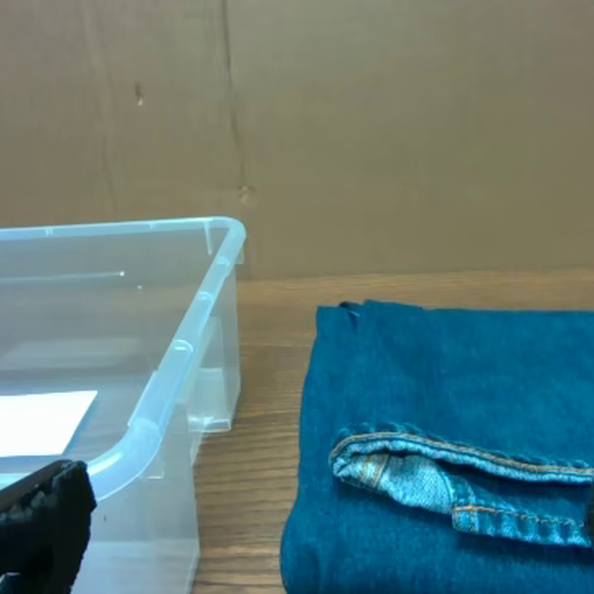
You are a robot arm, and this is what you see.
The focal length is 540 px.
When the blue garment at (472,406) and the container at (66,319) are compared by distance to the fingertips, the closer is the blue garment.
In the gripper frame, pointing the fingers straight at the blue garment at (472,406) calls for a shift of 8.2 cm right and 13.0 cm down.
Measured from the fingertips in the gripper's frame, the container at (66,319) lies 22.4 cm left, 12.8 cm down and 31.5 cm forward.
